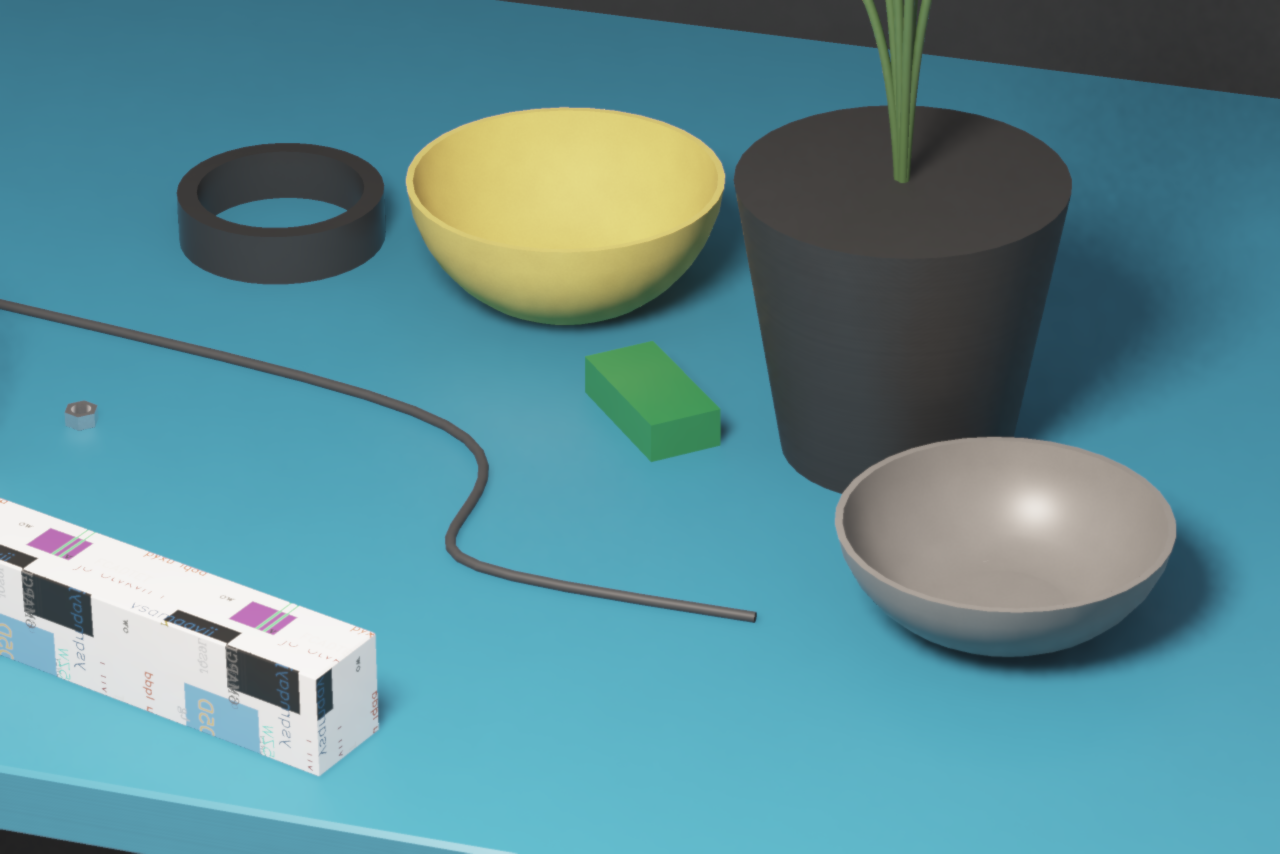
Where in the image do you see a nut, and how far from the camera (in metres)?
(81,415), 2.083 metres

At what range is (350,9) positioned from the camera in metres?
2.451

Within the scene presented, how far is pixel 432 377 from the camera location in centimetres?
212.5

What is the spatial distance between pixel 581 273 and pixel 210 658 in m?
0.323

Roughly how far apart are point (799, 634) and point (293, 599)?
20.4 cm

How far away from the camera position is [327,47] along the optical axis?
241.3 cm

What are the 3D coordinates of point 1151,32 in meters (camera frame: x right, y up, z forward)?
(0.247, 0.190, 2.364)

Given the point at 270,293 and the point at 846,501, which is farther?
the point at 270,293

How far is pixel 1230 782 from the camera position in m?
1.852

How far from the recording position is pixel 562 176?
7.311 feet

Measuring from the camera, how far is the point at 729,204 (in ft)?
7.434

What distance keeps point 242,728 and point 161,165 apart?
500 millimetres

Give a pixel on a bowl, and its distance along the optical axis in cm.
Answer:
(1004,542), 198.8 cm

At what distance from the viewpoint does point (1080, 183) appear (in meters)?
2.284

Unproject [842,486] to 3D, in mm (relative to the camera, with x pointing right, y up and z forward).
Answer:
(84, -25, 2035)

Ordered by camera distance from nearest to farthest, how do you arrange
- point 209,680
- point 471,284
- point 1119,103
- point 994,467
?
1. point 209,680
2. point 994,467
3. point 471,284
4. point 1119,103

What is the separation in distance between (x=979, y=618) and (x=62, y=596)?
0.354m

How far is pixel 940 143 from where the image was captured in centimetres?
204.1

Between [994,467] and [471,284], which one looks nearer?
[994,467]
